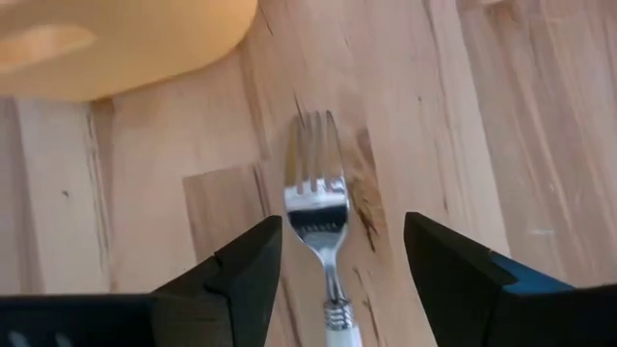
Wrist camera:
**Question:** How far off is the white-handled fork at (318, 206) from the fingertips in each gripper direction (cm)? Format: JSON Use signs: + is right and down and forward.
**Answer:** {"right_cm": -0.9, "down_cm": -0.5, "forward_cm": 0.7}

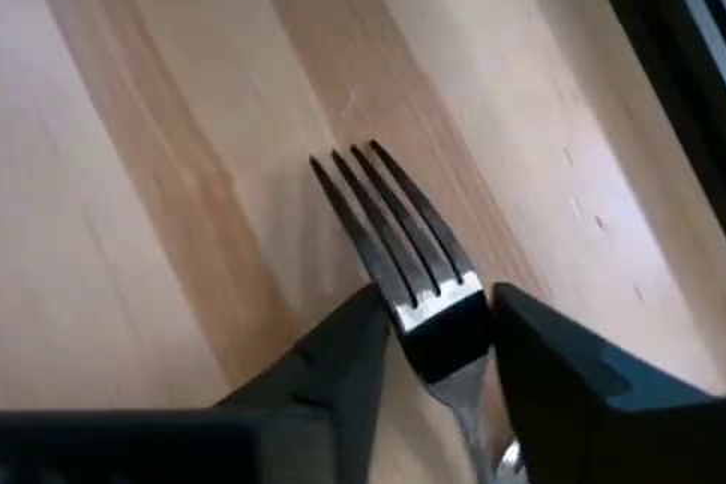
**Question:** How far off is the tines at (413, 244) from the fingertips in each gripper direction (cm)? Format: JSON Use signs: + is right and down and forward.
**Answer:** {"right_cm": -0.6, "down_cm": -1.8, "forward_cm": -0.7}

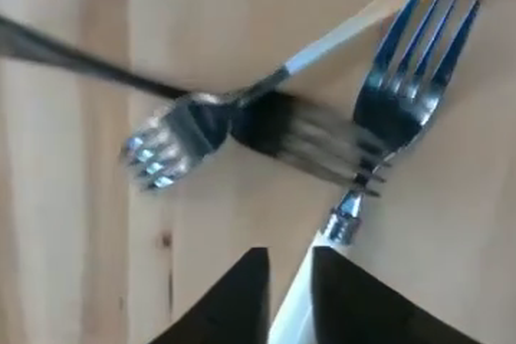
**Question:** How far off is the dark fork at (63, 62) from the fingertips in each gripper direction (cm)? Format: JSON Use signs: + is right and down and forward.
**Answer:** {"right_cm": -8.0, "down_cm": -4.0, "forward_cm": 7.9}

